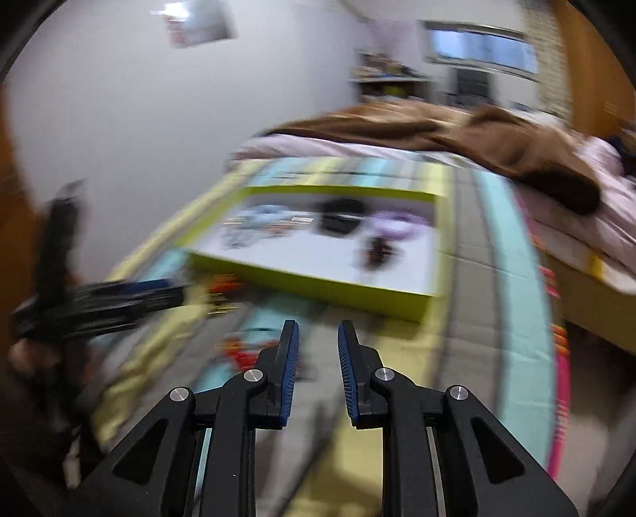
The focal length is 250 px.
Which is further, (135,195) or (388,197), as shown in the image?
(135,195)

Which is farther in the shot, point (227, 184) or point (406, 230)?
point (227, 184)

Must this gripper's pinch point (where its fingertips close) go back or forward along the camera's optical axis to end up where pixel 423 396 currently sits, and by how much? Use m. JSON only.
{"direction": "back", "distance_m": 0.061}

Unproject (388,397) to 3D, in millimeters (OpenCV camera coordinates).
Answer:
(23, 41, 67)

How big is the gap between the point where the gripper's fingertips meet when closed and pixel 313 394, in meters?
0.05

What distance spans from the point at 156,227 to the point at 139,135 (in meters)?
0.54

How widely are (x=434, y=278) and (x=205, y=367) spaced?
0.21 metres

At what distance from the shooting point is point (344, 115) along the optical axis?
0.89 metres

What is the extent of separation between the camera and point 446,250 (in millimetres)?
221

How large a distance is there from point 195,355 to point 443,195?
35.4 cm

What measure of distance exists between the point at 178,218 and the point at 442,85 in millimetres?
2716

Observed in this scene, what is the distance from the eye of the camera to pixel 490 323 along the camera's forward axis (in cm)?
15.1

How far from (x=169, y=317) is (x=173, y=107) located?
135.7 centimetres

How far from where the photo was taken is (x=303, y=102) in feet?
5.45

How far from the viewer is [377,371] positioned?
0.08 m

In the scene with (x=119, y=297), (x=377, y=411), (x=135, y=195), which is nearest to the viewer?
(x=377, y=411)

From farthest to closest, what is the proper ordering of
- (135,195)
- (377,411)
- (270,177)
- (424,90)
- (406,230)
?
(424,90) > (135,195) > (270,177) > (406,230) > (377,411)

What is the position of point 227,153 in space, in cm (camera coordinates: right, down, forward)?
(-56.3, -72.4, 137.3)

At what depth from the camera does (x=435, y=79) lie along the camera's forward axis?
1747mm

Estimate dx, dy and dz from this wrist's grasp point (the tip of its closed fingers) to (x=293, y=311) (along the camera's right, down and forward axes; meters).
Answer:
(-0.019, 0.001, 0.072)

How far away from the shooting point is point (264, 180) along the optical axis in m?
0.44

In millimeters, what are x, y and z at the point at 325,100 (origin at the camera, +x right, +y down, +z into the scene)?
(83, -1489, 1821)

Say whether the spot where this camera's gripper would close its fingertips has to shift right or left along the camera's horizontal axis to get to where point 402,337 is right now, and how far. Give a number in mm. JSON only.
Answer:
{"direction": "right", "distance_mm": 62}

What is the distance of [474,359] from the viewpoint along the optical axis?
0.445ft

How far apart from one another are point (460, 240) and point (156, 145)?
142.0 cm

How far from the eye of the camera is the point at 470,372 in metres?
0.13

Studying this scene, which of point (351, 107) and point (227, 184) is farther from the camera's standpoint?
point (351, 107)
